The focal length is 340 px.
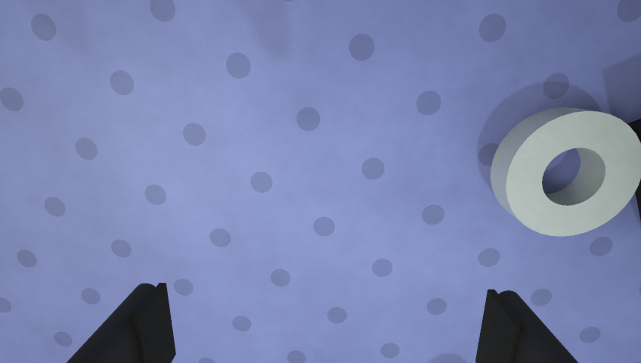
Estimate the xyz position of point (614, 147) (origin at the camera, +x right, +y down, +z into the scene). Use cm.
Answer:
(15.1, -1.8, 17.4)

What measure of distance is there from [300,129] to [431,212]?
9.4 cm

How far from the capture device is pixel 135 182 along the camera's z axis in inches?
8.29

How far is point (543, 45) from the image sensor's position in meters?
0.178

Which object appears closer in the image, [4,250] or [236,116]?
[236,116]

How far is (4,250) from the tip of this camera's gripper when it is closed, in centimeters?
25.4

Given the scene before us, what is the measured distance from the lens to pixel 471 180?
0.202 metres

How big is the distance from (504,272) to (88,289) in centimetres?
28.2

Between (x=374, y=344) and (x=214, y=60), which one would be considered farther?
(x=374, y=344)

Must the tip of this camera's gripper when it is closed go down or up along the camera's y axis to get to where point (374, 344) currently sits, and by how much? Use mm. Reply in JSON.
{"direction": "down", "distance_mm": 77}

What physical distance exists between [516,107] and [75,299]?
311 mm

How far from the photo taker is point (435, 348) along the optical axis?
0.789 ft

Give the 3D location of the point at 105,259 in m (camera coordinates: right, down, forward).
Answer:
(-0.145, 0.053, 0.229)

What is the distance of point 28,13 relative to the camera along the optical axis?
0.183 metres

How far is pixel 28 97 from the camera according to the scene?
197 mm

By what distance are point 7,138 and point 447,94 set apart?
0.261m

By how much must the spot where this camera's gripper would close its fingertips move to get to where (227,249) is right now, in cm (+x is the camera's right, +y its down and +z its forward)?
(-6.2, 0.5, 12.8)

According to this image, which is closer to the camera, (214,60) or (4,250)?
(214,60)

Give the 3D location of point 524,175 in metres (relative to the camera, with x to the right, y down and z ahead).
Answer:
(0.108, -0.003, 0.180)

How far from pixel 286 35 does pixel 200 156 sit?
0.282ft

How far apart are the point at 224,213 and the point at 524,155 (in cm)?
17.5

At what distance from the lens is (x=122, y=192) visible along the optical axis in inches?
8.39

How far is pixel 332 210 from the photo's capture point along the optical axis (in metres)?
0.211

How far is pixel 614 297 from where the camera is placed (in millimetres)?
223
